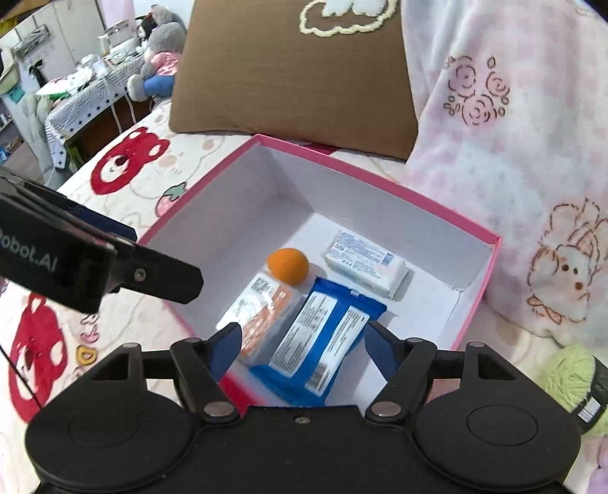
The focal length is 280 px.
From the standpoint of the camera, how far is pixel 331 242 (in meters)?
0.315

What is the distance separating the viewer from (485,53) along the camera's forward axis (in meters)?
0.161

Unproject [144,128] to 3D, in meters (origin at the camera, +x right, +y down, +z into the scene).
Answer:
(-0.433, -0.373, 0.628)

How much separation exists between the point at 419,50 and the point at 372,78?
3.14 inches

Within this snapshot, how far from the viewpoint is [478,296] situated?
172 mm

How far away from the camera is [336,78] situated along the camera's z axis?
12.53 inches

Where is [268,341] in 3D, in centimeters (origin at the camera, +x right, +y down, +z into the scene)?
(-3.2, 7.5, 26.7)

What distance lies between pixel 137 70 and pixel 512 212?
1.357 meters

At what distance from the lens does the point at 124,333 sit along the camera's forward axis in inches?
12.70

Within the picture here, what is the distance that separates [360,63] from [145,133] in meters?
0.594

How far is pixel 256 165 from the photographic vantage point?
13.15 inches

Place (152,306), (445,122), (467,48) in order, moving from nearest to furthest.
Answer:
(467,48) → (445,122) → (152,306)

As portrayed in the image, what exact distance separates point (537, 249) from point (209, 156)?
53.4 centimetres

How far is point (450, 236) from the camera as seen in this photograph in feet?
0.738

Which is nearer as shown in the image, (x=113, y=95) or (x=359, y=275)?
(x=359, y=275)

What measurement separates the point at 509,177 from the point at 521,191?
0.018m

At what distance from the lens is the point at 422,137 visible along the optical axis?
0.860ft

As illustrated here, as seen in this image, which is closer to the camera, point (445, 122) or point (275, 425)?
point (275, 425)

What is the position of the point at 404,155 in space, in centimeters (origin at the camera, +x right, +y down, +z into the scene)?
(14.3, -15.0, 35.6)

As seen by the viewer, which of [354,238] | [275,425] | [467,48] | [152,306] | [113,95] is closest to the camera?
[275,425]

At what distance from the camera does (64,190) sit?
55.6 cm

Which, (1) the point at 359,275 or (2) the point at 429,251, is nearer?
(2) the point at 429,251

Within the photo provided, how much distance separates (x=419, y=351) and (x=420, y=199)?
0.548ft
